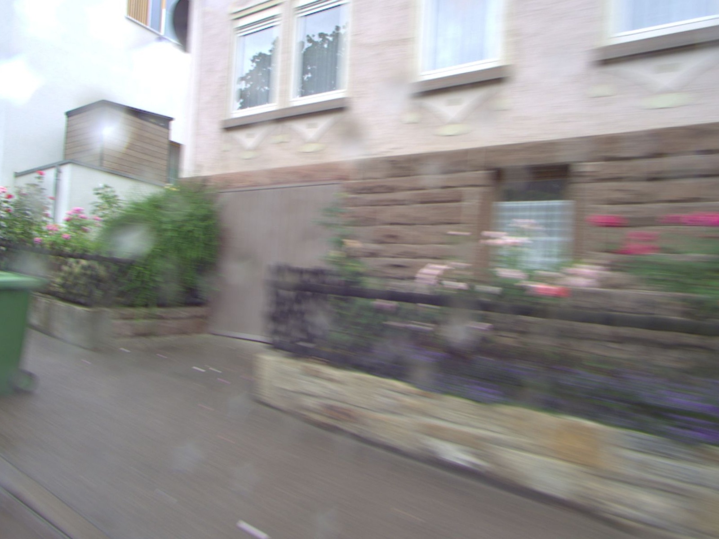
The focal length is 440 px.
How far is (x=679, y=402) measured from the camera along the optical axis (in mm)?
2623

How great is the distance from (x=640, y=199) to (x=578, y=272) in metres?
1.33

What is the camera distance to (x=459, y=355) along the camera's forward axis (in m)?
4.21

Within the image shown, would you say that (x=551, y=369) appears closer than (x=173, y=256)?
Yes

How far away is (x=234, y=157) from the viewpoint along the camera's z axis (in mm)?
7150

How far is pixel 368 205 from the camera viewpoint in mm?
5863

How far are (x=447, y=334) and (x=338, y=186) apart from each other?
271 cm

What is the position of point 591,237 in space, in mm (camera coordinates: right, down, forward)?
(2366, -308, 4664)

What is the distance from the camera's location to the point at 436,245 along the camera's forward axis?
5.44 metres

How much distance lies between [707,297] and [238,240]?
18.9ft

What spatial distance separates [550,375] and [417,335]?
1056mm

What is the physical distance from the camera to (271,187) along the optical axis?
21.9ft

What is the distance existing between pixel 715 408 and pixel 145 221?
6.73 metres

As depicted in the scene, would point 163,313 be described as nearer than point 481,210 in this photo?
No

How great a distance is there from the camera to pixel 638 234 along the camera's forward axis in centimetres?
366

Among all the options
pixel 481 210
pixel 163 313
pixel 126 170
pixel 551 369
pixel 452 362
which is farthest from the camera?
pixel 126 170

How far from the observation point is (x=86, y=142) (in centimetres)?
1200

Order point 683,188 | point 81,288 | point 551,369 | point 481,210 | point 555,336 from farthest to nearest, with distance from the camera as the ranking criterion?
point 81,288, point 481,210, point 683,188, point 551,369, point 555,336

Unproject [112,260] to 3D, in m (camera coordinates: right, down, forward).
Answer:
(-3.30, -0.11, 5.79)

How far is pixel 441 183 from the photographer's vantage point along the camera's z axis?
5396 mm

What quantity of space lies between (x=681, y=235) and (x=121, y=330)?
21.5 ft

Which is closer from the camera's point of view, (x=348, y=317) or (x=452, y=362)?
(x=452, y=362)

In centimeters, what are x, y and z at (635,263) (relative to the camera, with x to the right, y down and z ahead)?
(208, -4, 344)
